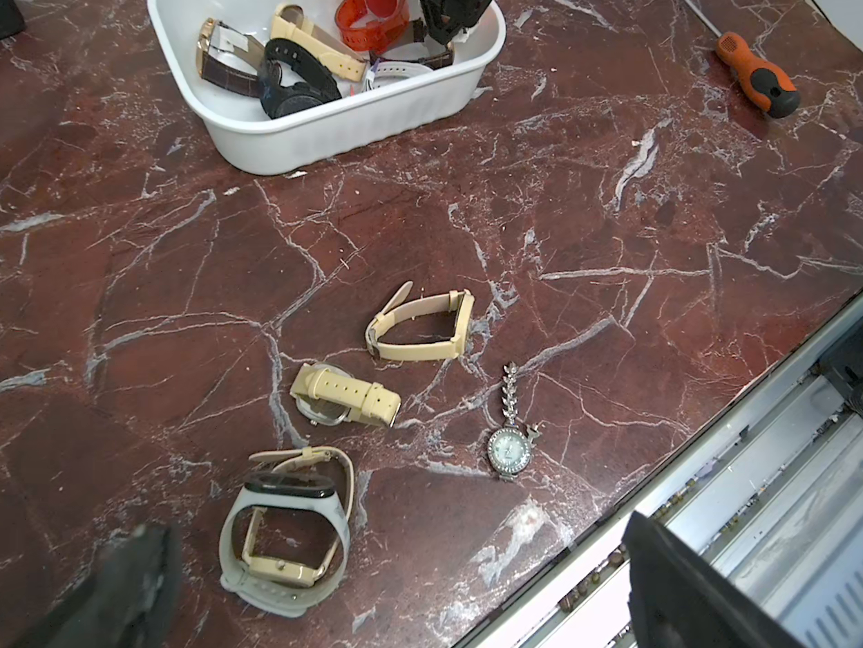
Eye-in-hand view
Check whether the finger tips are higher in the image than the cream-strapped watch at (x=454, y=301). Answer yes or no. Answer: No.
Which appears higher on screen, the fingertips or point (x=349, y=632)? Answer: In the photo, the fingertips appear higher than point (x=349, y=632).
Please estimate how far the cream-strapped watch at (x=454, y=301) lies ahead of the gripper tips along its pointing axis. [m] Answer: Roughly 0.209 metres ahead of the tips.
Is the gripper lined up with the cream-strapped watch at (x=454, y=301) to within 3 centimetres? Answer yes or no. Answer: No
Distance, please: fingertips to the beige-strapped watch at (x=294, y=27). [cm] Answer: It's 36.9 centimetres.
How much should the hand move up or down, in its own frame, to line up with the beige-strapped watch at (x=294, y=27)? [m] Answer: In gripper coordinates, the vertical correction needed to align with the beige-strapped watch at (x=294, y=27) is 0.088 metres up.
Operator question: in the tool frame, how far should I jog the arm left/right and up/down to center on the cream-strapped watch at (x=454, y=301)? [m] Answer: The gripper should go 0.036 metres to the right and 0.066 metres down.
